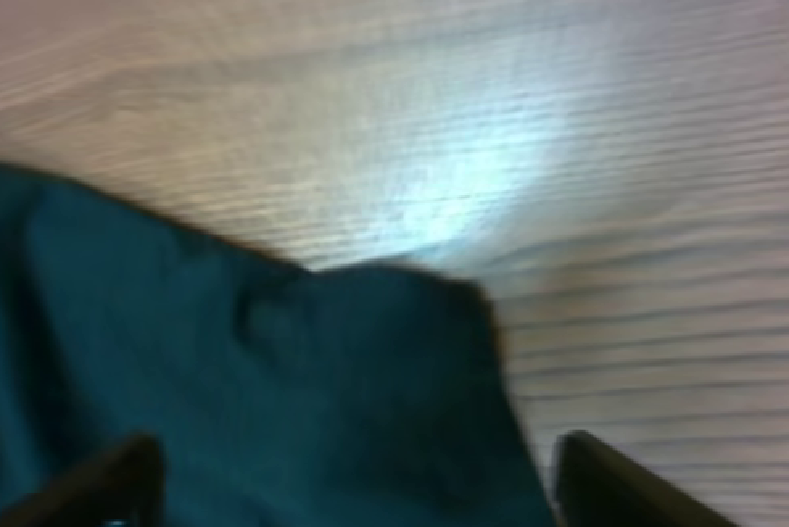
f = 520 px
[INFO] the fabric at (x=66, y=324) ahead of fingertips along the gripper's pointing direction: 144 millimeters
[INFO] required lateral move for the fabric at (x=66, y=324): left
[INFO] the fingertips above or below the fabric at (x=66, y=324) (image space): below
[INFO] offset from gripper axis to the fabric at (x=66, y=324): left 142 millimeters and down 60 millimeters
